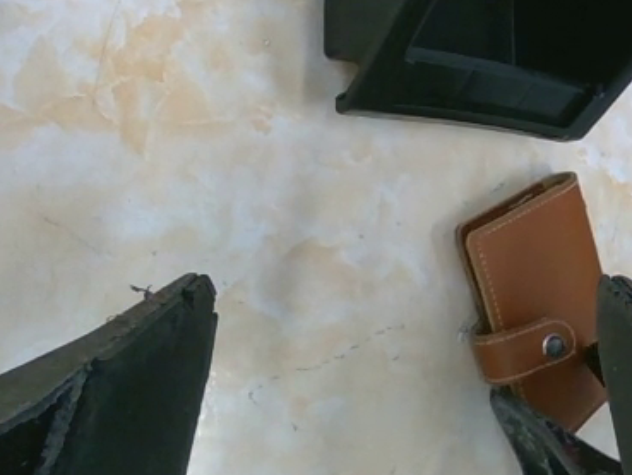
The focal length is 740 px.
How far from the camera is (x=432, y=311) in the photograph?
296mm

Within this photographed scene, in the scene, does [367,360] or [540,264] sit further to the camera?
[540,264]

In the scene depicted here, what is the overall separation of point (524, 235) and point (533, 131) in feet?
0.15

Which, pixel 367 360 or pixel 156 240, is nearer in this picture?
pixel 156 240

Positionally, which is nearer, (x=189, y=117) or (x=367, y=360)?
(x=189, y=117)

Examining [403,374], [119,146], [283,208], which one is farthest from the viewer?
[403,374]

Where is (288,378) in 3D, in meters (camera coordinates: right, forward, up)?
(-0.009, 0.261, -0.048)

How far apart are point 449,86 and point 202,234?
0.316 ft

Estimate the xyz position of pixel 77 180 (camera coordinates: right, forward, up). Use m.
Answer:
(-0.069, 0.224, 0.017)

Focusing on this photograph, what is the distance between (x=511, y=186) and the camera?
12.60 inches

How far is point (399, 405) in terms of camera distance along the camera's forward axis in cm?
28.6

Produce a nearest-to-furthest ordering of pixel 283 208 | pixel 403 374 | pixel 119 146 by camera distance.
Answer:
pixel 119 146, pixel 283 208, pixel 403 374

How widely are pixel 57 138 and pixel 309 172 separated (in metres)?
0.08

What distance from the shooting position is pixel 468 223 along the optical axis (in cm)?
30.3

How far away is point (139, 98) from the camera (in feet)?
0.77

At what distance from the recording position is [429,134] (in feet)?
0.97

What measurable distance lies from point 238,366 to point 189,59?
3.99 inches

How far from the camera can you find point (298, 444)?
0.26 meters

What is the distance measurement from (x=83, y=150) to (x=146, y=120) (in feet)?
0.07

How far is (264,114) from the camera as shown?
25.6cm

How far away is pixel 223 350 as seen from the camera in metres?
0.25

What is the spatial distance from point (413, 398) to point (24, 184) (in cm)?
16.0

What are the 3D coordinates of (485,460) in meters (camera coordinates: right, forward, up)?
(0.072, 0.310, -0.093)
